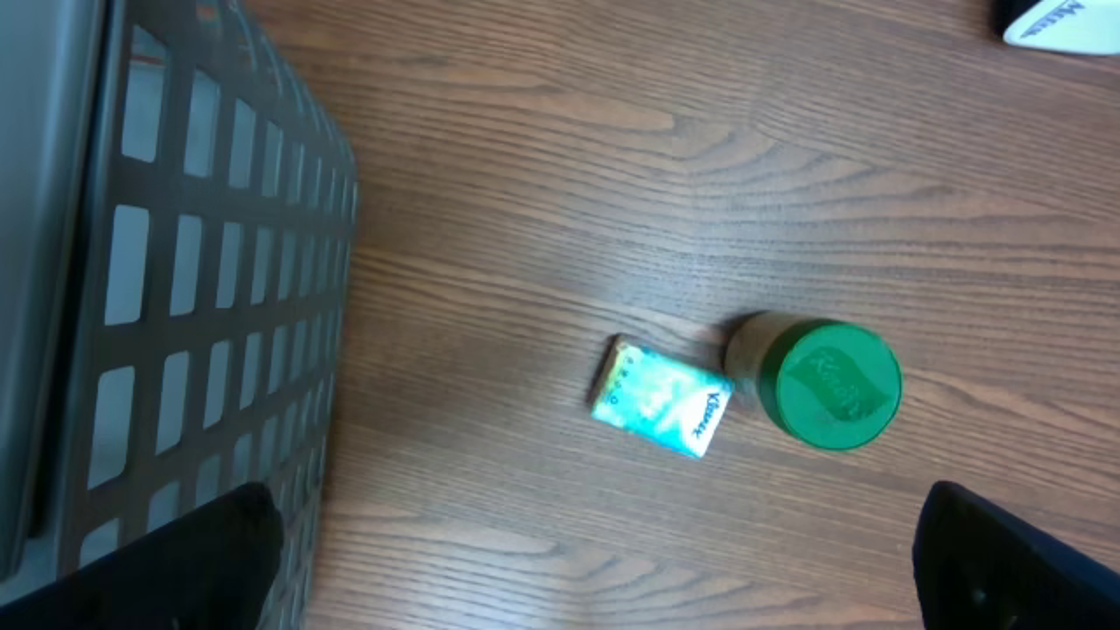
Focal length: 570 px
**Question:** If the white barcode scanner were slid straight up to the top edge of the photo, would it still be in the left half? Format: JSON
**Answer:** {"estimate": "no"}

**Question:** Does a push to the left in the image carry the white barcode scanner away from or toward the green lid? Format: JSON
**Answer:** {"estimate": "toward"}

